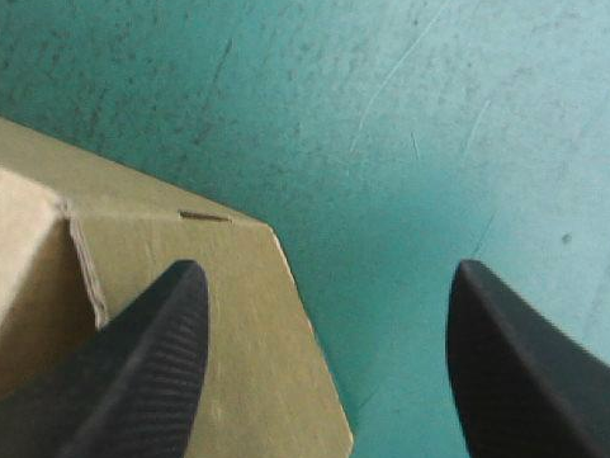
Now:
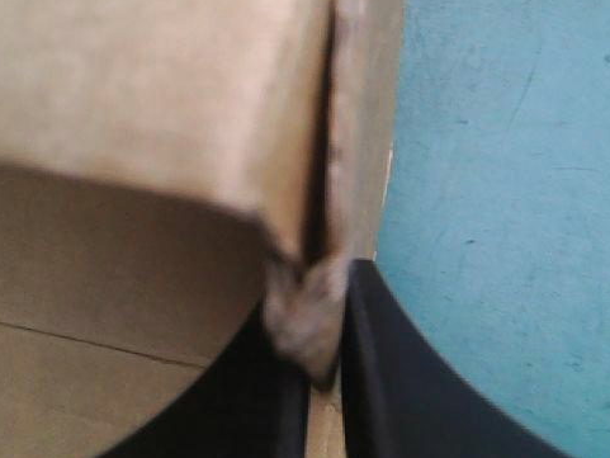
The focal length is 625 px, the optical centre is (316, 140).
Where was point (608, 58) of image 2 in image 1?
[567, 238]
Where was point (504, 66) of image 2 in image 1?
[450, 233]
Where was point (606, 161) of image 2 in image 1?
hidden
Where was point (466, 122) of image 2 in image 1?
[403, 287]
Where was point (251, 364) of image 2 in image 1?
on the gripper
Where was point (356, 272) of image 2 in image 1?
on the gripper
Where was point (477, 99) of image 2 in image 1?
[418, 265]
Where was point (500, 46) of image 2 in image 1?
[449, 210]
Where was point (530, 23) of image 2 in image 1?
[485, 188]
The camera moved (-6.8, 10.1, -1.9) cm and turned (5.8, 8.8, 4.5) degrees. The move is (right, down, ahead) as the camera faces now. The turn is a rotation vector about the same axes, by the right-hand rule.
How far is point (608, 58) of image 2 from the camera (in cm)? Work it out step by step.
In image 1: (567, 238)
Lens distortion: small
Without the rotation = (567, 238) rotated by (-5.8, -8.8, -4.5) degrees = (474, 282)
Parallax in y = 282 − 58 = 224 px
Pixels from centre = 282 − 140 = 142 px
Depth = (focal length × move down − pixels from centre × move ahead) / parallax = (625 × 10.1 − 142 × (-1.9)) / 224 = (6312.5 − (-269.8)) / 224 = 6582.3 / 224 = 29.4 cm
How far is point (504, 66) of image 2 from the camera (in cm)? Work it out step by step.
In image 1: (450, 233)
Lens distortion: small
Without the rotation = (450, 233) rotated by (-5.8, -8.8, -4.5) degrees = (363, 289)
Parallax in y = 289 − 66 = 223 px
Pixels from centre = 289 − 140 = 149 px
Depth = (focal length × move down − pixels from centre × move ahead) / parallax = (625 × 10.1 − 149 × (-1.9)) / 223 = (6312.5 − (-283.1)) / 223 = 6595.6 / 223 = 29.6 cm
